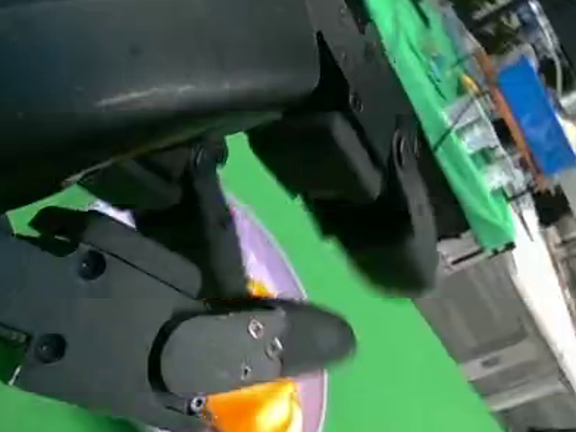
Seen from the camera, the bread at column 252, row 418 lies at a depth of 29.9 centimetres.
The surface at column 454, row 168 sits 105.9 centimetres from the camera.
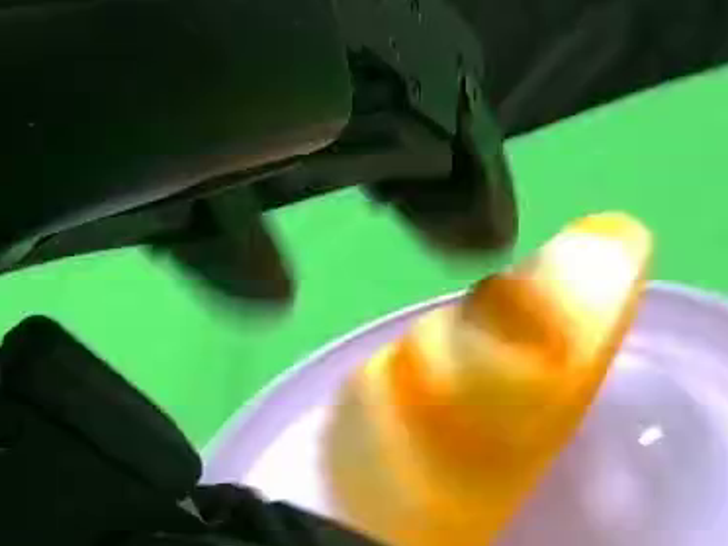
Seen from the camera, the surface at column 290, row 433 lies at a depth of 26.8 centimetres.
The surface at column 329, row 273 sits 38.6 centimetres from the camera.
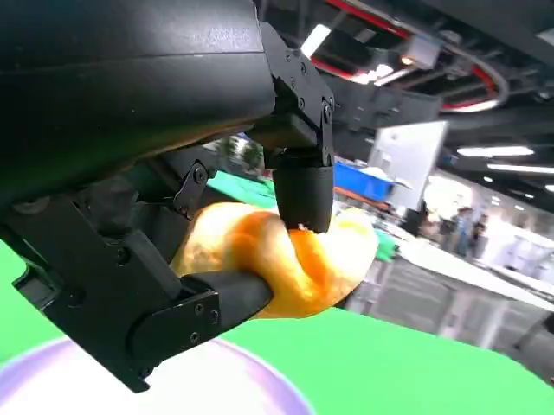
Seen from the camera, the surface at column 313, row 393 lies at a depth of 29.4 centimetres.
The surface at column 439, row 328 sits 118.9 centimetres from the camera.
